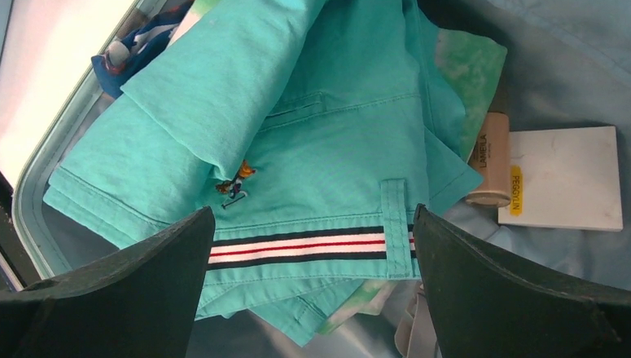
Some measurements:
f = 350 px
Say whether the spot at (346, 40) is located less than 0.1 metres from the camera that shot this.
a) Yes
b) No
b
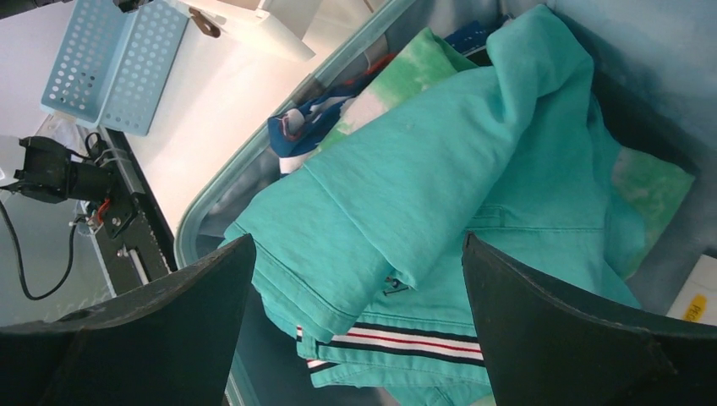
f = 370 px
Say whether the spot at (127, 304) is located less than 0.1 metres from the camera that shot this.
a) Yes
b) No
a
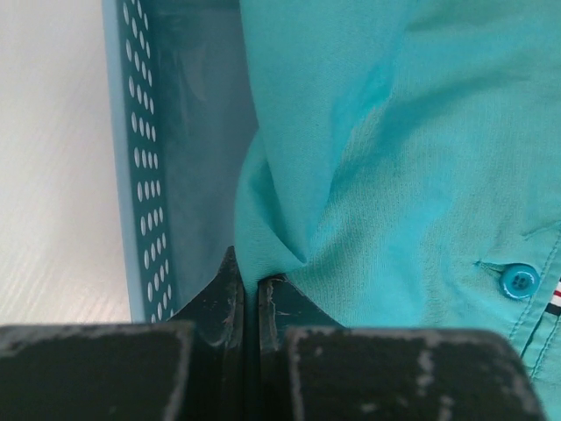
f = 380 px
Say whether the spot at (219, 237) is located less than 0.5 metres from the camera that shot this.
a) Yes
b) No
a
